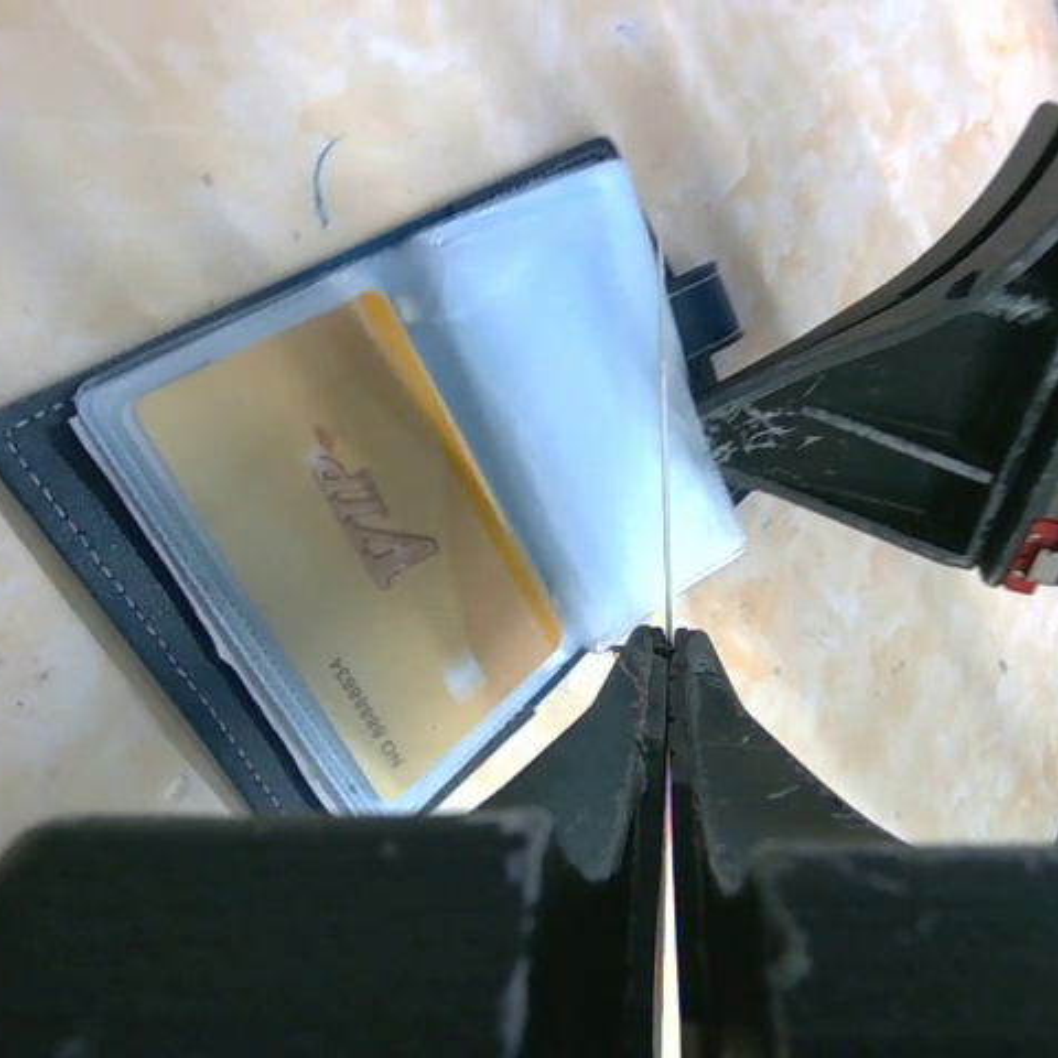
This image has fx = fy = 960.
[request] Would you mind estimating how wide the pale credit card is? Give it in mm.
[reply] approximately 55 mm
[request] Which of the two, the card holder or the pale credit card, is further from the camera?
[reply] the pale credit card
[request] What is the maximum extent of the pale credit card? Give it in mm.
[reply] approximately 88 mm
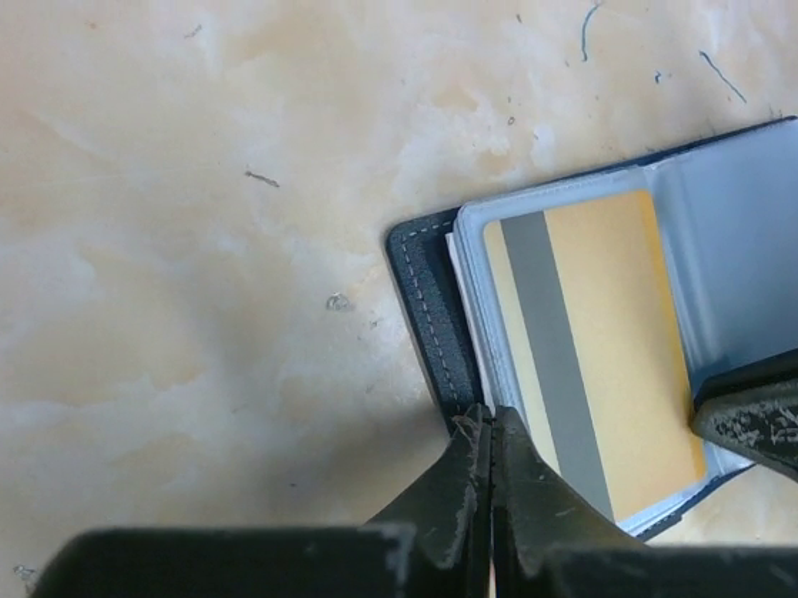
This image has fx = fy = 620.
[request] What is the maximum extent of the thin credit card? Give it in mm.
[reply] approximately 88 mm
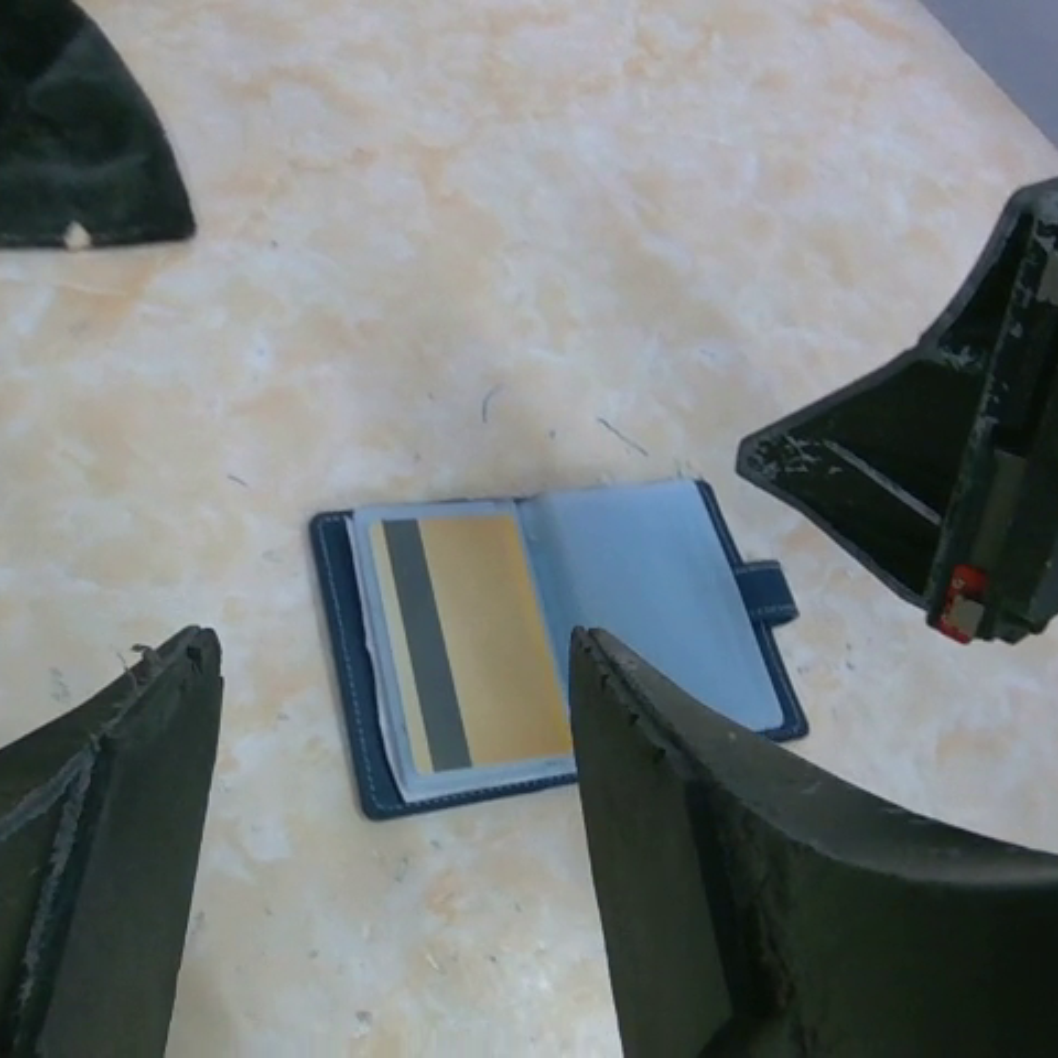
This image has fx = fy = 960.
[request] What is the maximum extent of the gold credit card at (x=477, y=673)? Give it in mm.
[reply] approximately 84 mm
